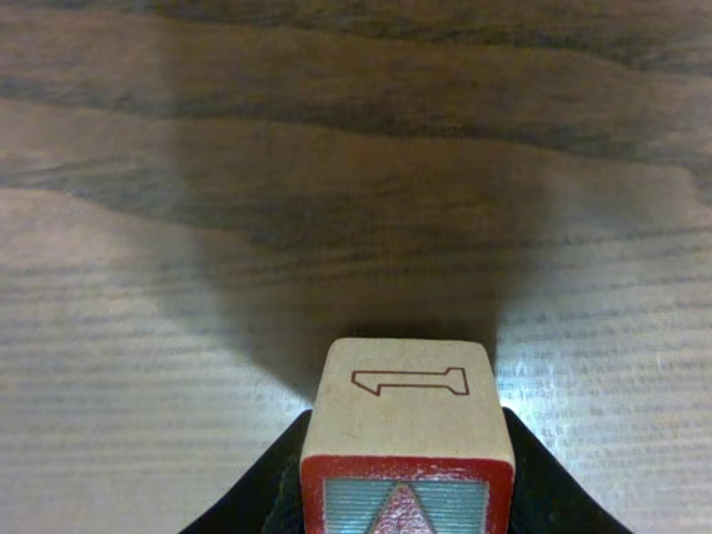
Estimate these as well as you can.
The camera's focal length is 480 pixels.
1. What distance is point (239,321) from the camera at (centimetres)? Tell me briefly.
Somewhere near 9.7 cm.
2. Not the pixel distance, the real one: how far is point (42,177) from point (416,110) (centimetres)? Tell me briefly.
They're about 6.5 cm apart.
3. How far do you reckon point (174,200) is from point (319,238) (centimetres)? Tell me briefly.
Roughly 2.6 cm in a straight line.
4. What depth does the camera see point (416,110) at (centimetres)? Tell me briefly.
7.8 cm from the camera.
